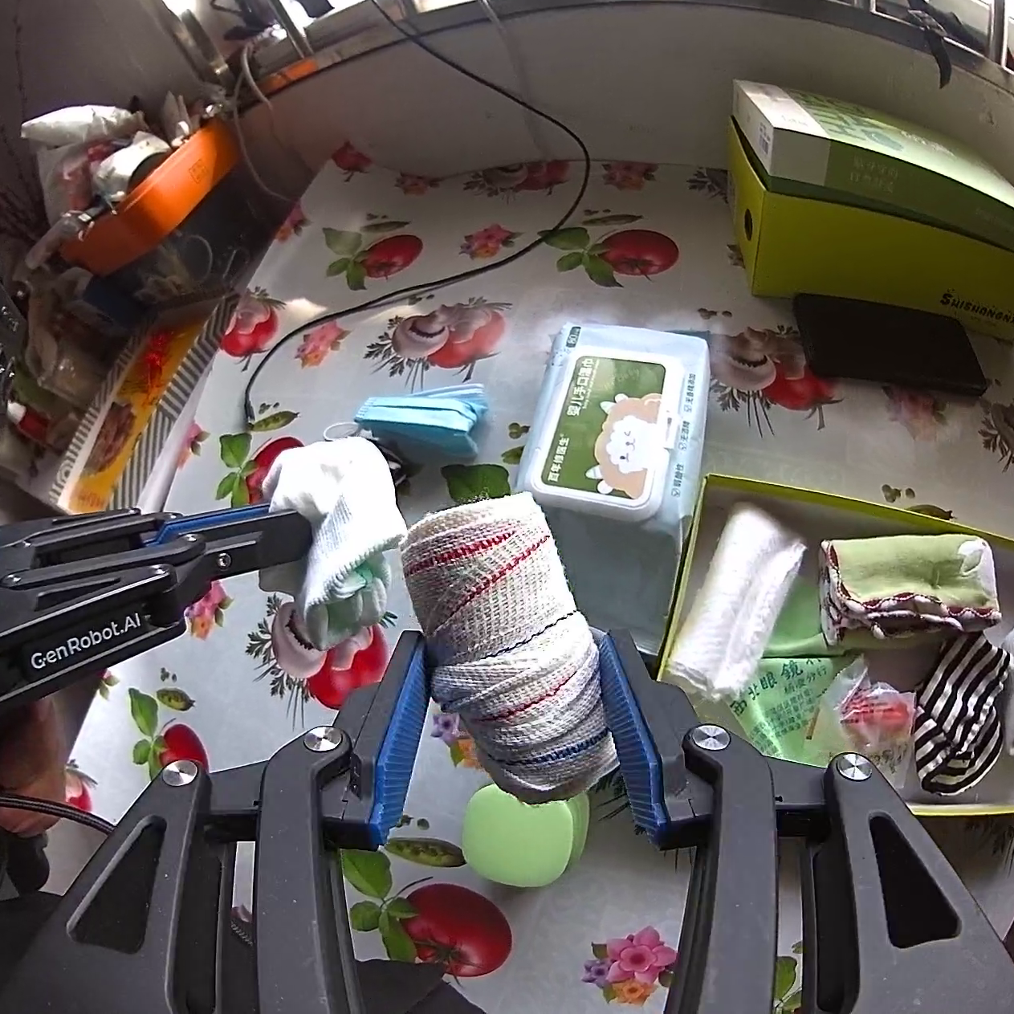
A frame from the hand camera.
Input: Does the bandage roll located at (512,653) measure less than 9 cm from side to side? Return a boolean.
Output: true
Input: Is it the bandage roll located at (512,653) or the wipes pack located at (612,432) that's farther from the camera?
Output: wipes pack
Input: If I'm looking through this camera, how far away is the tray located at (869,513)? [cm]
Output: 21.1
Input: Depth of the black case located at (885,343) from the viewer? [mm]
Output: 266
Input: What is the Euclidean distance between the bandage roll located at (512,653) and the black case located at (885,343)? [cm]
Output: 35.1
